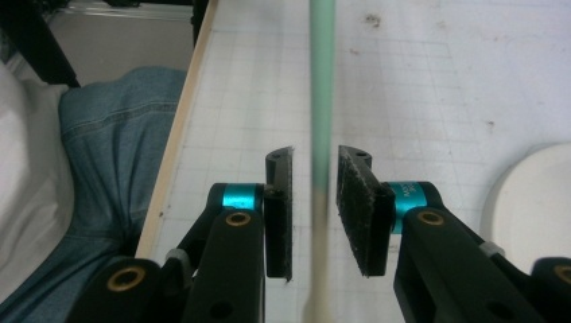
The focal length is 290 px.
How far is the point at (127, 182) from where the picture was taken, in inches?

I'd estimate 12.7 inches.

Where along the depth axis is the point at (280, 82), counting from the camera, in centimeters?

That's 26.6 centimeters.

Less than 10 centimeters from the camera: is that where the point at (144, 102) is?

no

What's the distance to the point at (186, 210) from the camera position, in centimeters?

Somewhere near 20.7 centimeters.

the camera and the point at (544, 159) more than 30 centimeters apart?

no

